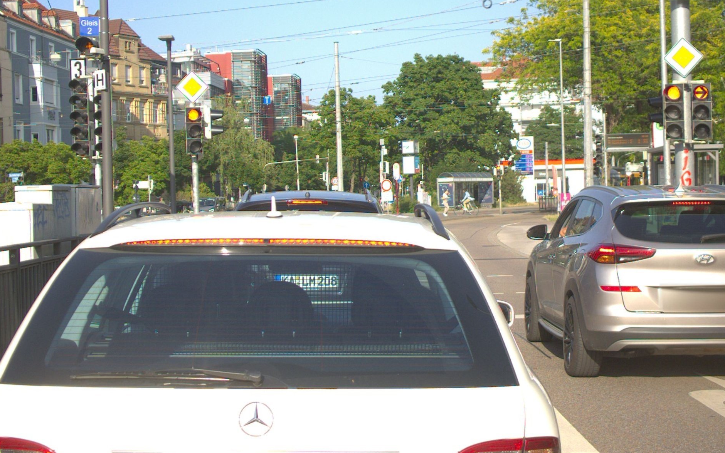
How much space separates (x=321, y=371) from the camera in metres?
3.98

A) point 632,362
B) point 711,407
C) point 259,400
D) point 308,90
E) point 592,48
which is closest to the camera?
point 259,400

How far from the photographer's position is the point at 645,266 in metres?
10.4

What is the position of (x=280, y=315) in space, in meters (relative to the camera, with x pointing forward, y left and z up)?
(3.84, 0.24, -0.26)

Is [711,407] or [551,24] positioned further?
[551,24]

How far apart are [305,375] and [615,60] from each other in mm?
66708

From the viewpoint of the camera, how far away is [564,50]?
258 ft

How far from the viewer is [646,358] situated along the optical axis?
36.1 feet

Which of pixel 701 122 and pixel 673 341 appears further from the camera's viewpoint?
pixel 701 122

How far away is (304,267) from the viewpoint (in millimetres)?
3680

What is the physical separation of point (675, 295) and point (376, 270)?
23.6 feet

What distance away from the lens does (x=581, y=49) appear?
2811 inches

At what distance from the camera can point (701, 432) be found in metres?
8.86

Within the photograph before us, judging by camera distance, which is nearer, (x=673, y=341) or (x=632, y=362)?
(x=673, y=341)

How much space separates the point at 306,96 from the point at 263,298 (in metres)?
51.3

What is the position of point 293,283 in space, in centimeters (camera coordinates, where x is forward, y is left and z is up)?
(369, 19, -16)

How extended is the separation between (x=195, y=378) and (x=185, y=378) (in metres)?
0.03

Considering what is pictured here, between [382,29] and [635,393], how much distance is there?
48586 millimetres

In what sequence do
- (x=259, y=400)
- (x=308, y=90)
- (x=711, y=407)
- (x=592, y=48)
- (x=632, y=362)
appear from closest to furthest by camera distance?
(x=259, y=400)
(x=711, y=407)
(x=632, y=362)
(x=308, y=90)
(x=592, y=48)

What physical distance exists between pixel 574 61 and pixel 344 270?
216ft

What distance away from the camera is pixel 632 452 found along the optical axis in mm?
8151

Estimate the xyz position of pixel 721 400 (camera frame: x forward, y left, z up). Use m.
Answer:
(10.09, -2.74, -1.32)

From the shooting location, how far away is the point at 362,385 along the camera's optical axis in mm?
3423
